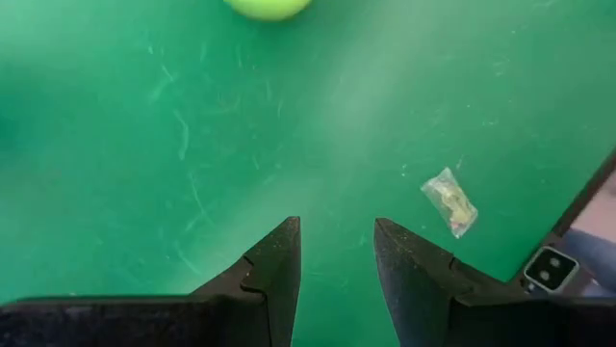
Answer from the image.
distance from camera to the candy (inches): 13.8
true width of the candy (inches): 1.4
